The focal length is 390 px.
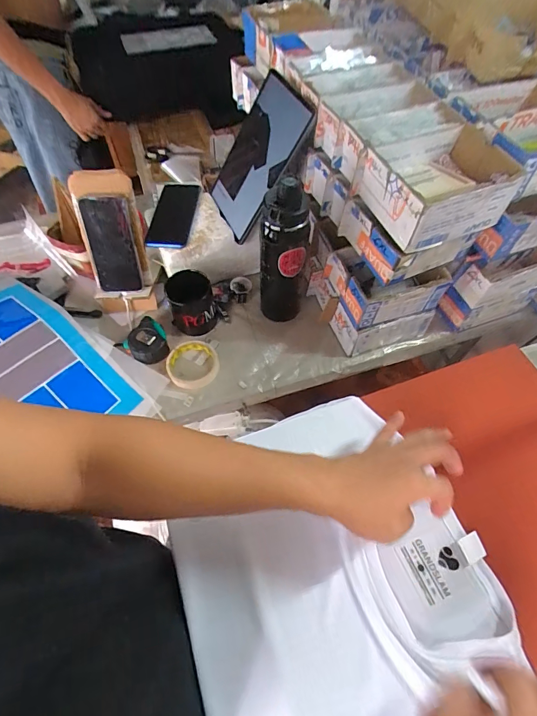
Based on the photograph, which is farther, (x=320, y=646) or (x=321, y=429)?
(x=321, y=429)

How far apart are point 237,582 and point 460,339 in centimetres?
62.2

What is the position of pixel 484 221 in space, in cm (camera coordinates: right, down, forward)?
(29.9, -19.0, 53.5)

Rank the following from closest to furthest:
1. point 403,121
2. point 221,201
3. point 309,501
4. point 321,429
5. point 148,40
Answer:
1. point 309,501
2. point 321,429
3. point 403,121
4. point 221,201
5. point 148,40

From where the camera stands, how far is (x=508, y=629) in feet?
1.264

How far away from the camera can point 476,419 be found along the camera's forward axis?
516 millimetres

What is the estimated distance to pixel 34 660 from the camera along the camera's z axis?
19.9cm

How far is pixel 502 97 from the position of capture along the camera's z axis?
624 mm

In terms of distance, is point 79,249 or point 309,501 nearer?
point 309,501

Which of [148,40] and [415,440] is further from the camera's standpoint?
[148,40]

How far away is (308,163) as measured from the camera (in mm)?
670

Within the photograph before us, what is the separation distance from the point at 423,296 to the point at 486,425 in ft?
0.749

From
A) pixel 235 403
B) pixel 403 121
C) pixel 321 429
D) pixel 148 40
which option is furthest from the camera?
pixel 148 40

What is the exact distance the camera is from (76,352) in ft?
2.269

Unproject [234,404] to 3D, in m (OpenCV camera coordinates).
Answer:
(-0.061, 0.083, 0.697)

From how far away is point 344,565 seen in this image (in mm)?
420

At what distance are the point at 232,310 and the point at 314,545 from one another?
48.7 cm

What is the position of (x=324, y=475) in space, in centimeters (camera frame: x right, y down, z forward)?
(5.2, 10.9, 35.9)

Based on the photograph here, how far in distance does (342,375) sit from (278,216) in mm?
322

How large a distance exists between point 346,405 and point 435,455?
0.500ft

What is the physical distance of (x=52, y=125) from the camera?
118.2 centimetres

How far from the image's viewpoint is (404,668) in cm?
37.5

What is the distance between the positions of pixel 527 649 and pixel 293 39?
0.927 meters
